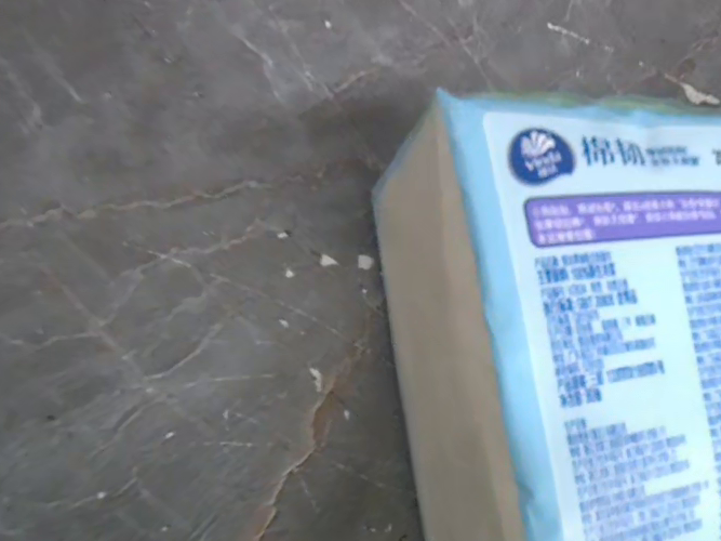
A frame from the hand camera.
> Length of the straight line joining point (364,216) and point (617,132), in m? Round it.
0.07 m
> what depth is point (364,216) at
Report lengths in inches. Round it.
8 in
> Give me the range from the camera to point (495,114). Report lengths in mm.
139 mm
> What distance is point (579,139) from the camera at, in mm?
141 mm
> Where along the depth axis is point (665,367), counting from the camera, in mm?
131 mm
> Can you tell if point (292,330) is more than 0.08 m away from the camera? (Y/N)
Y
